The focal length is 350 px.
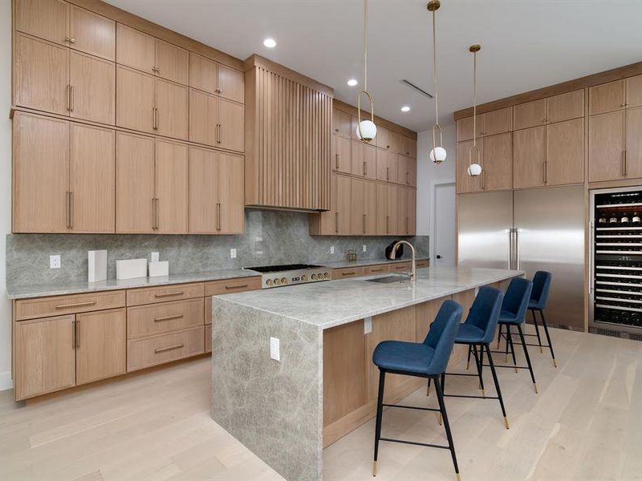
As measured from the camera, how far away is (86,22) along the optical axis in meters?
3.00

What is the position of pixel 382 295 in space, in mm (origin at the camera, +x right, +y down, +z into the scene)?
(424, 378, 2422)

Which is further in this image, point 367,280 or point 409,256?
point 409,256

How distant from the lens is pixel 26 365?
2555mm

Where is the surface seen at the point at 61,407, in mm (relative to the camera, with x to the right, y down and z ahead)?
(-1926, 1242, 2642)

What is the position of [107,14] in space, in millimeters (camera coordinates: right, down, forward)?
(-1859, -1980, 3102)

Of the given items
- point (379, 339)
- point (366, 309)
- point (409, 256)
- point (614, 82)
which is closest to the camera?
point (366, 309)

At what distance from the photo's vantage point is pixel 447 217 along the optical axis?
21.4ft

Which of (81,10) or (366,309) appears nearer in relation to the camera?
(366,309)

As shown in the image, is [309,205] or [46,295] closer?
[46,295]

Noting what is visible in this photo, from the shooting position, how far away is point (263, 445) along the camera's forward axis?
201 centimetres

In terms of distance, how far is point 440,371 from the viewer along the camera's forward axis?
1737 mm

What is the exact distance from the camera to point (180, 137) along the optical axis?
3591mm

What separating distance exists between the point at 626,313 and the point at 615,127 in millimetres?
2293

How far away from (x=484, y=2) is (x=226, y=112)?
2.71m

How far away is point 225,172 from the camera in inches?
156

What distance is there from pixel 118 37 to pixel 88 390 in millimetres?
3069

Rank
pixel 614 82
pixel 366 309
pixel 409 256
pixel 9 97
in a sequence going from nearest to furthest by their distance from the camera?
pixel 366 309 → pixel 9 97 → pixel 614 82 → pixel 409 256

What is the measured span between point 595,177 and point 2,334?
649 centimetres

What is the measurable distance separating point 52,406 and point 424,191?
20.2 ft

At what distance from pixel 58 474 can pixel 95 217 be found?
1927 millimetres

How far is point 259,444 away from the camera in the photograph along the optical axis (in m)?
2.04

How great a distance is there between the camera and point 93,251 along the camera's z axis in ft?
10.5
